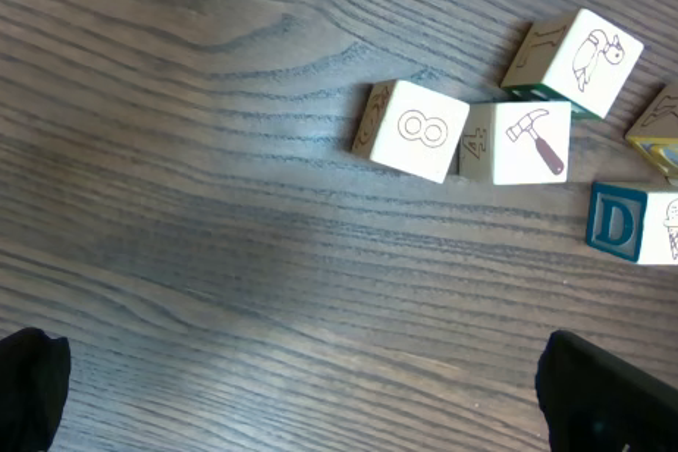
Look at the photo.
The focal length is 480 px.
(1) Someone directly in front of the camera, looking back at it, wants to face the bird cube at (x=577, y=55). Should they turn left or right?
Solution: left
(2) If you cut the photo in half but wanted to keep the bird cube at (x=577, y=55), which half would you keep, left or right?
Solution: right
